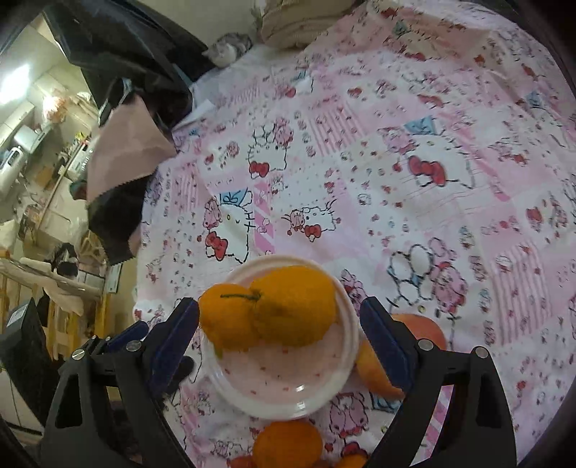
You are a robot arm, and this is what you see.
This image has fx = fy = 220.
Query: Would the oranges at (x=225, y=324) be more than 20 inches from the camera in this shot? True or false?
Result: false
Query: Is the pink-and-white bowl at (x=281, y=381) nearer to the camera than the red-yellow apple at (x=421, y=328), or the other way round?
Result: the red-yellow apple
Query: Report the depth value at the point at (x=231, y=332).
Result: 8.4 inches
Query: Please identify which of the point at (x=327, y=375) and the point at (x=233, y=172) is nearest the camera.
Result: the point at (x=327, y=375)
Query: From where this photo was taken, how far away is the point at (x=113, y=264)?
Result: 20.4 inches
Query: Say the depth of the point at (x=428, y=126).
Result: 9.4 inches
